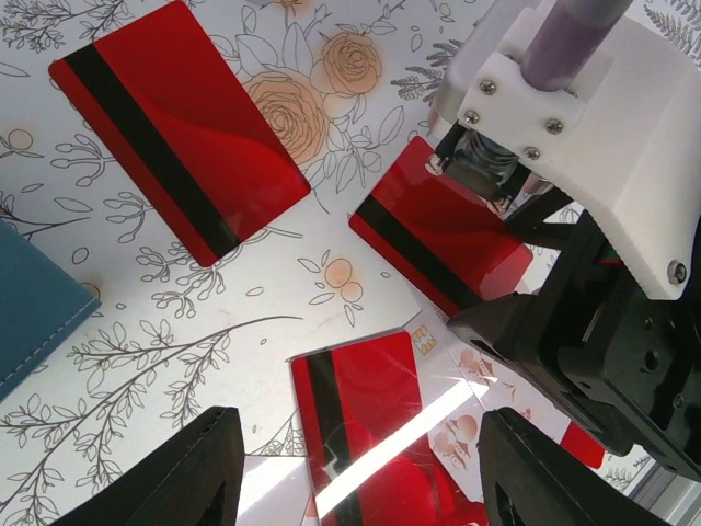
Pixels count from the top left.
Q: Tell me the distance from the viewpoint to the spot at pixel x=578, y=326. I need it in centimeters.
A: 13.7
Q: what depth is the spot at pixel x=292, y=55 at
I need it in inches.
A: 7.5
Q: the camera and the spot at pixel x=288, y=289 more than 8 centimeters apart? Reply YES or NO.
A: YES
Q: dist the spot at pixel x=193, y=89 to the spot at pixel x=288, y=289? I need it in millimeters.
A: 84
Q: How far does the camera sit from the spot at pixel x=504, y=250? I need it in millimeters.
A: 229
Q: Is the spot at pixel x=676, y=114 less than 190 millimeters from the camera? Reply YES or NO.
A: YES
